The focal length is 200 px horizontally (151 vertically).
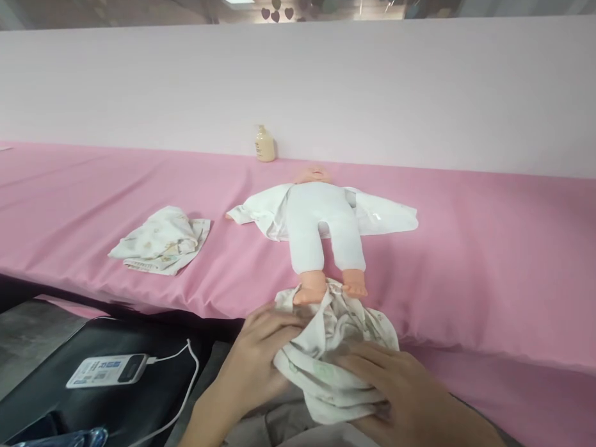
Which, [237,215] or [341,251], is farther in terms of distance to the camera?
[237,215]

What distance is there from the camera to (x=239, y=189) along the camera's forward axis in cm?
65.9

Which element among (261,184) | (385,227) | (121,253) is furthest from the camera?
(261,184)

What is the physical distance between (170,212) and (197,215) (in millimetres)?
77

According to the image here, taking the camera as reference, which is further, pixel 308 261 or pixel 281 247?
pixel 281 247

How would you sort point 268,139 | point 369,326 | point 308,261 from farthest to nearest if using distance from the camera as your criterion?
1. point 268,139
2. point 308,261
3. point 369,326

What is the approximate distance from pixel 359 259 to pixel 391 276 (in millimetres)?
81

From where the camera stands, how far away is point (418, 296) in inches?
12.74

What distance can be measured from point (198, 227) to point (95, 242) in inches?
9.15

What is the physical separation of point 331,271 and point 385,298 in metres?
0.11

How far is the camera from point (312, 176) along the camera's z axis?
53.5 cm

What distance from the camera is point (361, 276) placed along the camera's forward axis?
1.080 ft

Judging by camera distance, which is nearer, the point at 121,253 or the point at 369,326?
the point at 369,326

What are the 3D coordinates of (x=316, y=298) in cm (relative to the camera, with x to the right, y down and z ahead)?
(2.8, 14.4, 29.0)

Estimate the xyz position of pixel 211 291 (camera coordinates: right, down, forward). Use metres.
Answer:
(-0.148, 0.154, 0.349)

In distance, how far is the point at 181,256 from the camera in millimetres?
405

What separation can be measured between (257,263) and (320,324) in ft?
0.65

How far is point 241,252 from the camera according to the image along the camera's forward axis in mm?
426

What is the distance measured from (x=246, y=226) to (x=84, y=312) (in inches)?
39.75

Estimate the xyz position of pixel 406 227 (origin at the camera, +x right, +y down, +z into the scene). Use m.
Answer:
(0.272, 0.015, 0.487)

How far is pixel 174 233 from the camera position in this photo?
41.2 cm

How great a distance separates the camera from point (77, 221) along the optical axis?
54.5cm

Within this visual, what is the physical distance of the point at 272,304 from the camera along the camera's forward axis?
27.6 centimetres
